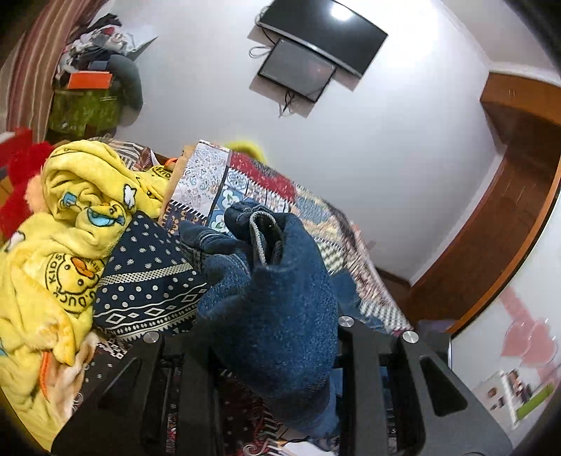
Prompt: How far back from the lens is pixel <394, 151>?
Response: Estimated at 135.8 cm.

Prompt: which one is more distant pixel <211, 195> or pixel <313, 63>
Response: Pixel <313, 63> is the farther one.

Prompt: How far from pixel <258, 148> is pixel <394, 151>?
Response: It comes to 98.4 cm.

